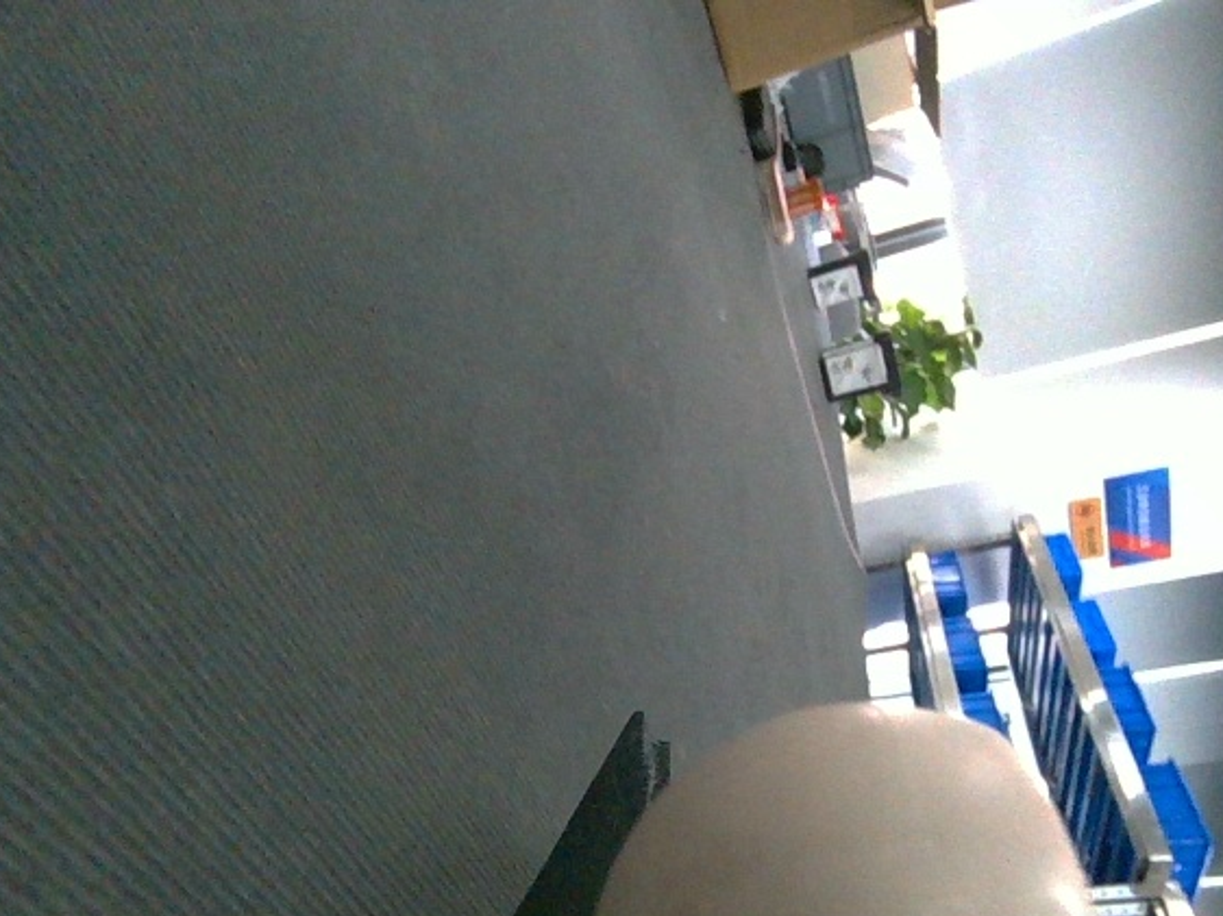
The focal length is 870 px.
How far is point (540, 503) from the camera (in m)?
0.278
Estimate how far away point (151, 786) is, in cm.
12.7
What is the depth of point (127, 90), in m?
0.147
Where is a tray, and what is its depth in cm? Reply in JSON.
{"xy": [849, 893], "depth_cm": 6.8}
